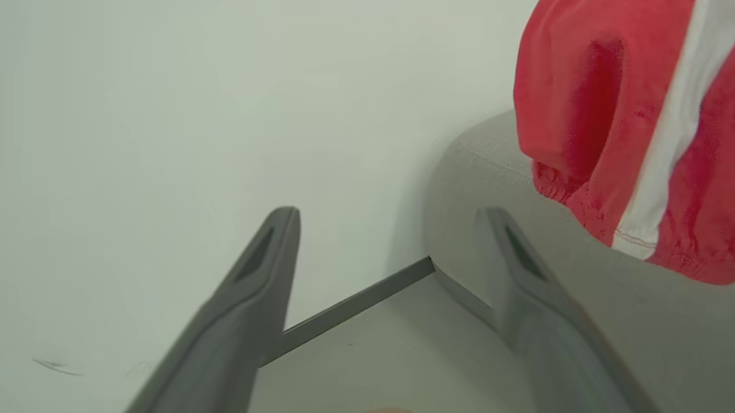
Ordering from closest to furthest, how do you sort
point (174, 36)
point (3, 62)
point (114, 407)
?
point (3, 62) < point (174, 36) < point (114, 407)

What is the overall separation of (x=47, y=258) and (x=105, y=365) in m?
0.179

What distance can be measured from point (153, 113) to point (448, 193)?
41.7cm

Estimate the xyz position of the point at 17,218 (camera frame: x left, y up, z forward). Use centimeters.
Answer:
(34.5, -1.2, 46.1)

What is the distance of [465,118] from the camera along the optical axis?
75.7cm

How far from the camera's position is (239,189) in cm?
58.7

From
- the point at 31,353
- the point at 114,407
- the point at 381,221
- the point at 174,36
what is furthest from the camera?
the point at 381,221

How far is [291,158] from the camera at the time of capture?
607 mm

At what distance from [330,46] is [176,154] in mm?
225

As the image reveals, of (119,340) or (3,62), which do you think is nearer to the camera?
(3,62)

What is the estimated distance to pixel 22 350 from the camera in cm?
52.9

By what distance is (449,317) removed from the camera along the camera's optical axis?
818 mm

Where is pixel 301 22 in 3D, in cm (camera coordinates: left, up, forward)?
(7.8, 21.9, 52.0)

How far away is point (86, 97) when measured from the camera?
44.0 cm

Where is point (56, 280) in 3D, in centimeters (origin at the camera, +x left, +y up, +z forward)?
(33.7, -7.9, 51.4)

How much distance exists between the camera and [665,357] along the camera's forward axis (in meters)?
0.465

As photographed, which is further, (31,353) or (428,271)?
(428,271)

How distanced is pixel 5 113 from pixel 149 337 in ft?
1.081

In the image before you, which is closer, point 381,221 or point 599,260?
point 599,260

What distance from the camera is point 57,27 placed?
398 mm

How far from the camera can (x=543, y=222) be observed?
21.84 inches

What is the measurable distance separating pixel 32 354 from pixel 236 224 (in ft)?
0.860

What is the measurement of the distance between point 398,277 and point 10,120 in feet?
2.070
